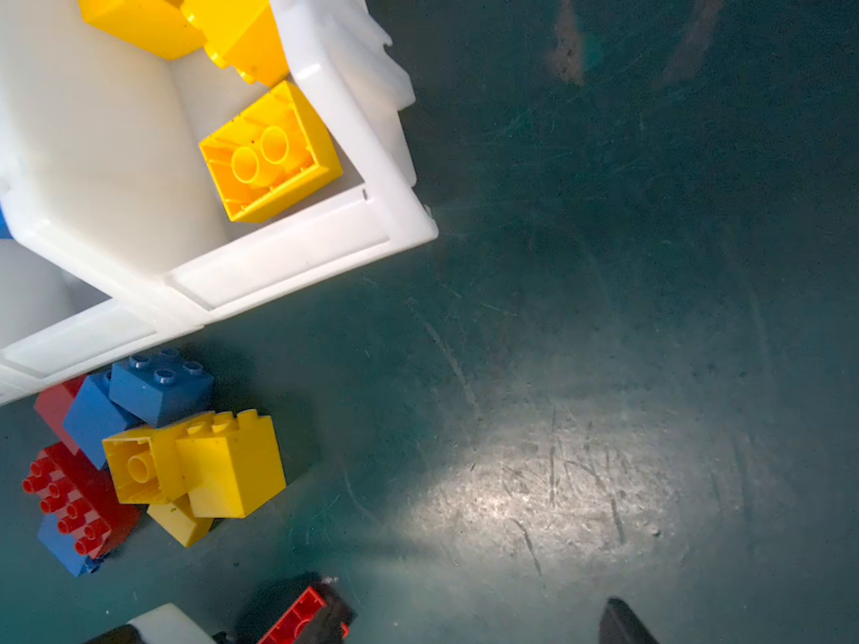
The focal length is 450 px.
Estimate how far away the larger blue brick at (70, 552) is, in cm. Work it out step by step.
Actual size: about 4.3 cm
Edges: (41, 522), (90, 572)
Size in pixels = sqrt((90 - 41)^2 + (572 - 522)^2) = 70 px
Depth = focal length * actual size / size in pixels = 450 * 4.3 / 70 = 27.6 cm
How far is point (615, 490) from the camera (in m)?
0.19
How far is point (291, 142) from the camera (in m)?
0.18
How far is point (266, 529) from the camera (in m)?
0.26
